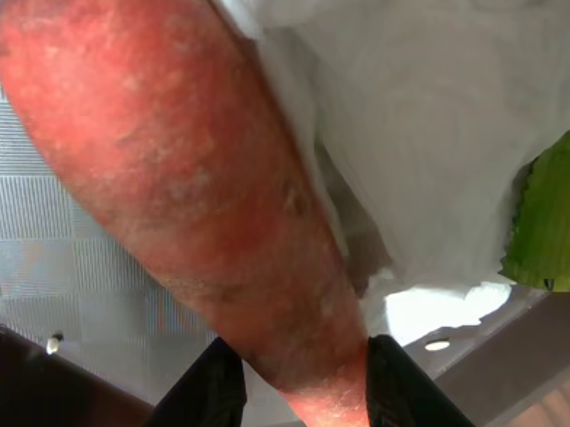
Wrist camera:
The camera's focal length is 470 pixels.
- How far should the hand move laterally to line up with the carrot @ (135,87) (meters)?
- left: 0.019 meters
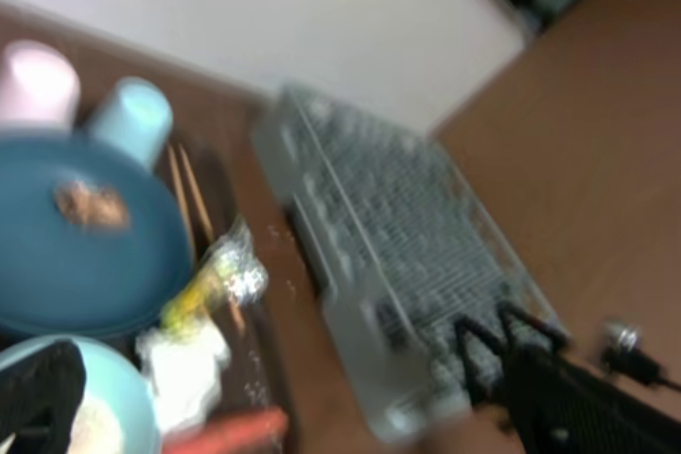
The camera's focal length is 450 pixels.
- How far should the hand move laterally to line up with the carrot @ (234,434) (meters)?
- left: 0.051 meters
